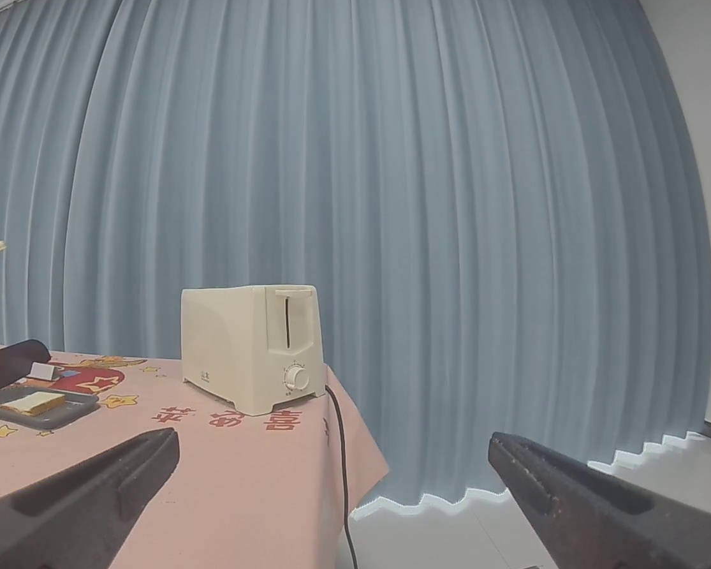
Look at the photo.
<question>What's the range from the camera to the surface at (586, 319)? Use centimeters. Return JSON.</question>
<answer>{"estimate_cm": 129}</answer>
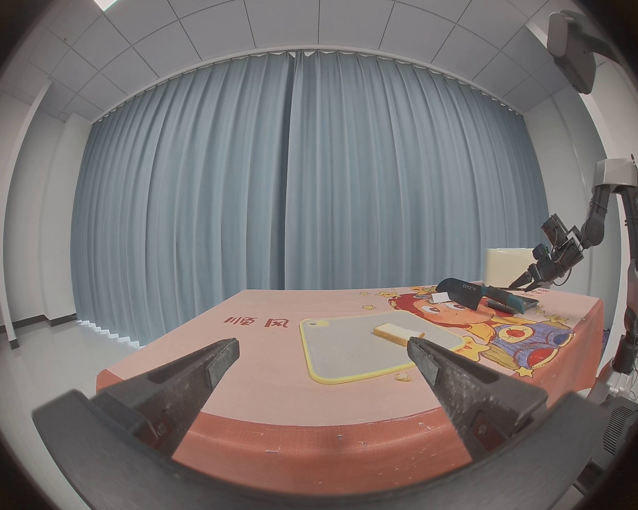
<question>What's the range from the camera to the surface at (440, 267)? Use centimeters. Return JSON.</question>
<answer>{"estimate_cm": 125}</answer>
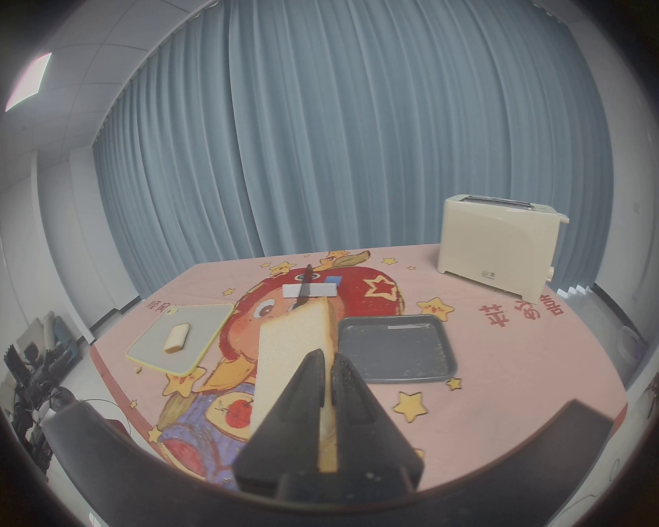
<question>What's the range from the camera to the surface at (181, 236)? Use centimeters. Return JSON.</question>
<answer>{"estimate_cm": 136}</answer>
